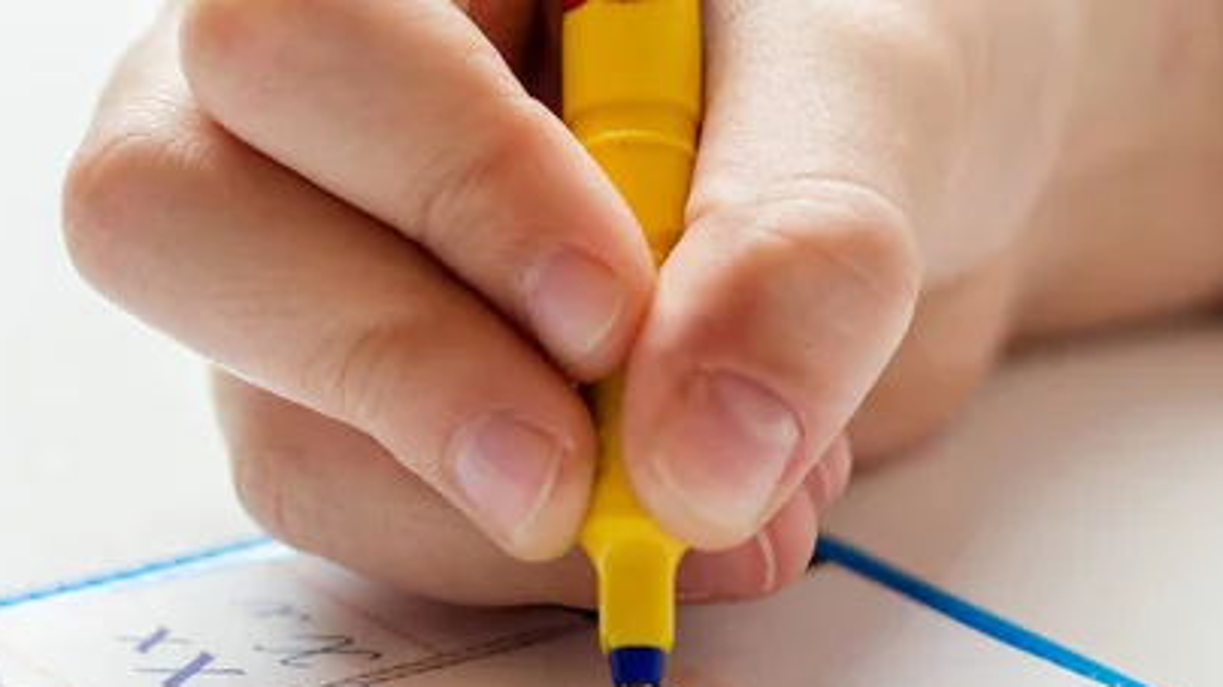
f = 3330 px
(1) Estimate the camera's range to the pen barrel seen at <628, 543>.
Solution: 9.3 inches.
